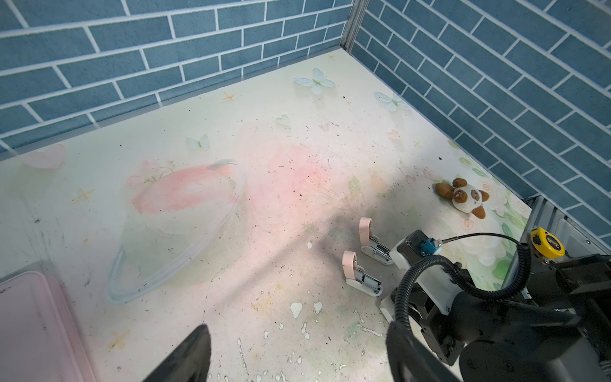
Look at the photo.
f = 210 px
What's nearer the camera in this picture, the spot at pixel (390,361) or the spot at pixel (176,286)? The spot at pixel (390,361)
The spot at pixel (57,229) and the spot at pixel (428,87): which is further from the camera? The spot at pixel (428,87)
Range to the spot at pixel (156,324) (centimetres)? 28.5 cm
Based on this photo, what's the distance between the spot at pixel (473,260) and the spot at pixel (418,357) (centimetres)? 49.6 cm
